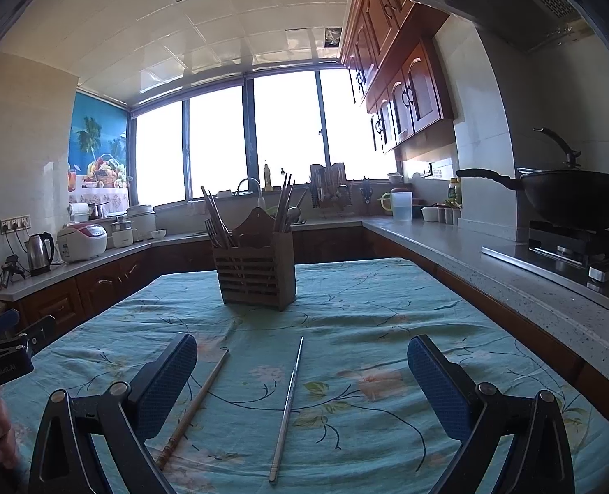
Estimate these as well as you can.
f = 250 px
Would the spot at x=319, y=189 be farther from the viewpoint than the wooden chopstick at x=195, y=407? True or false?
True
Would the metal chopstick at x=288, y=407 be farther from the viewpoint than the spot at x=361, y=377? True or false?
False
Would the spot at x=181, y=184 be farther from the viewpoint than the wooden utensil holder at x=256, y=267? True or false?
True
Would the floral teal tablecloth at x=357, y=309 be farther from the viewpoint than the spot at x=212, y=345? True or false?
True
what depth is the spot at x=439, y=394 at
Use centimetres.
Estimated at 6.9 cm.
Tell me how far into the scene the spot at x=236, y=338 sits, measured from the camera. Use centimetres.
Roughly 34.3 cm.
